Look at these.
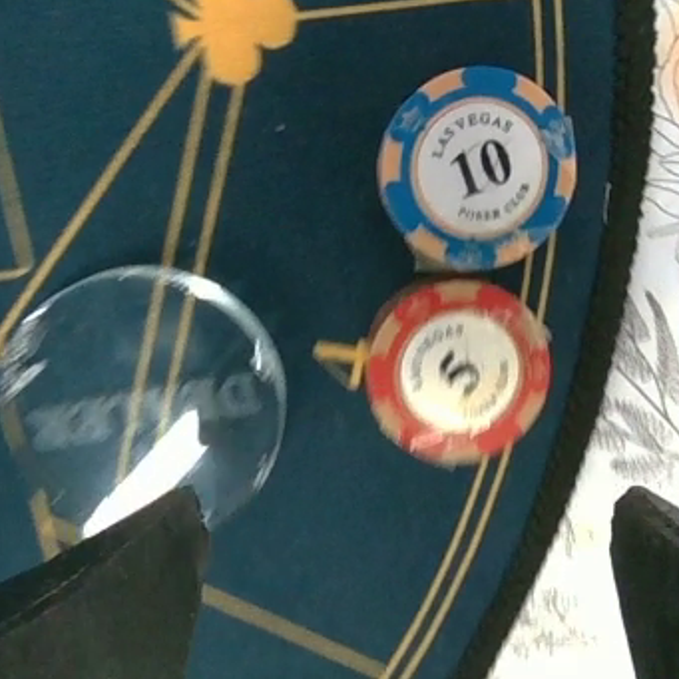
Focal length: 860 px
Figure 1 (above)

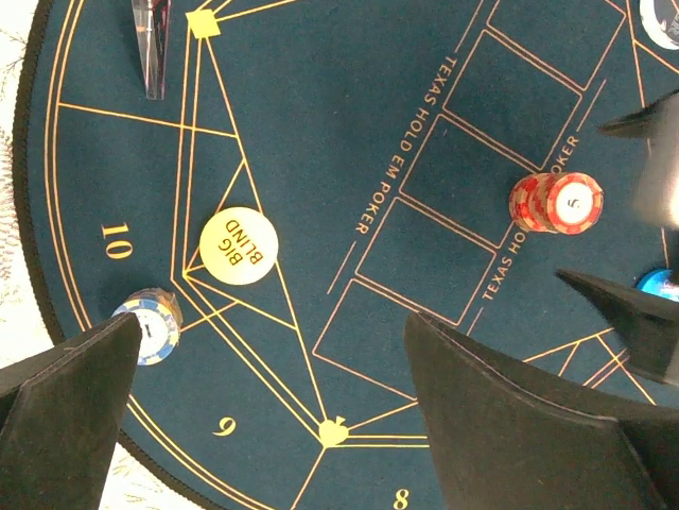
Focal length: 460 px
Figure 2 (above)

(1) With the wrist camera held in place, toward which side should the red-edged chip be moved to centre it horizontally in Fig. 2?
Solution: Left
